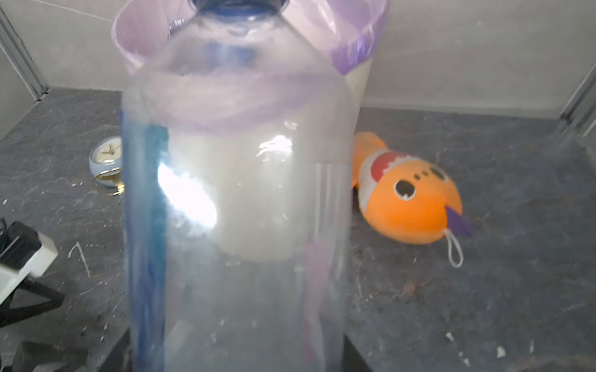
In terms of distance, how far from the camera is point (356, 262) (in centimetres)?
46.1

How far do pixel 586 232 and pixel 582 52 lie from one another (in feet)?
0.910

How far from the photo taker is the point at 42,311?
36.2 centimetres

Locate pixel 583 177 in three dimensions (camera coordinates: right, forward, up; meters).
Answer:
(0.405, 0.555, 0.018)

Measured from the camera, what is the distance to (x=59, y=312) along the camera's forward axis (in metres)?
0.399

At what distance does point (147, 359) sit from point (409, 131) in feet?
1.967

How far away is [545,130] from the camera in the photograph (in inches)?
24.14

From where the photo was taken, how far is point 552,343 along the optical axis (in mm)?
419

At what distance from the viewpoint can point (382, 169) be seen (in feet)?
1.431

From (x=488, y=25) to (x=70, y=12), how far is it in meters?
0.805

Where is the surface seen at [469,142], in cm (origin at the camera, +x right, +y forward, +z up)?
(27.9, 59.6, 7.5)

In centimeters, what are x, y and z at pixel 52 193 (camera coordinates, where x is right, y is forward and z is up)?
(-45.2, 51.4, -1.5)

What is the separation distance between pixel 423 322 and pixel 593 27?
1.614 ft

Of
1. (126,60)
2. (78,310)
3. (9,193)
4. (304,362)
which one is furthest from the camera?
(9,193)

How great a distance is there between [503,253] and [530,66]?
0.325 meters

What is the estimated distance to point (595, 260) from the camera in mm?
478

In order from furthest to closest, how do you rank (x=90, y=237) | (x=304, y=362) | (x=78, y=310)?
(x=90, y=237) > (x=78, y=310) > (x=304, y=362)

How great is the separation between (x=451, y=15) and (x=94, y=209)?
0.667 metres

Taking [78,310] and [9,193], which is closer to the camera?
[78,310]

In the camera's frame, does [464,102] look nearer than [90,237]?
No

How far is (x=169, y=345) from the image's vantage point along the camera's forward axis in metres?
0.072

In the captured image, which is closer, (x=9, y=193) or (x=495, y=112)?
(x=9, y=193)

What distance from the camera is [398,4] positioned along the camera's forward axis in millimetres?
537
